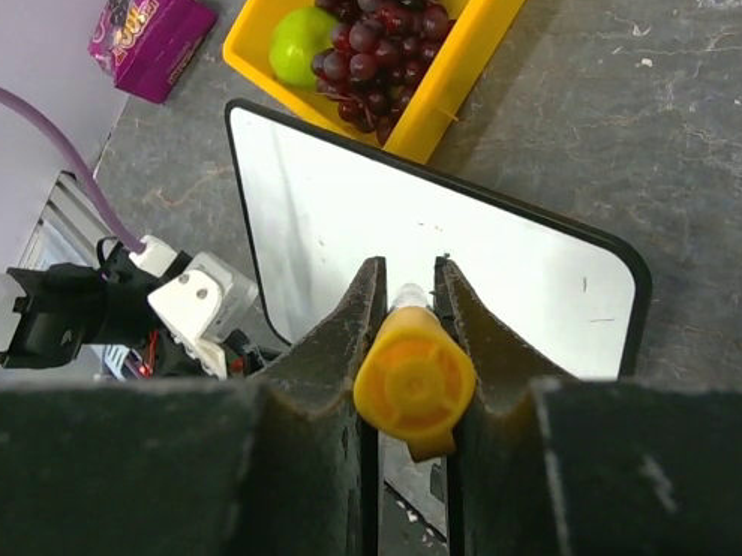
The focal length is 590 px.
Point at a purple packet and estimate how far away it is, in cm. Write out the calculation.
Pixel: (150, 27)
Edges: (105, 6), (189, 60)
Span in pixels = sqrt((189 - 105)^2 + (60 - 6)^2) = 100 px
Physical span ≈ 11.5 cm
Depth = focal length * physical span / span in pixels = 590 * 11.5 / 100 = 67.8 cm
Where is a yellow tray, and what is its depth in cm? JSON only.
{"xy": [487, 5], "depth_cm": 40.5}
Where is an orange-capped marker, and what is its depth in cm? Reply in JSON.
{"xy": [414, 387], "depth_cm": 7.5}
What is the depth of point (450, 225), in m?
0.295
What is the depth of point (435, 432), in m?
0.075
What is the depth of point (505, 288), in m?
0.287
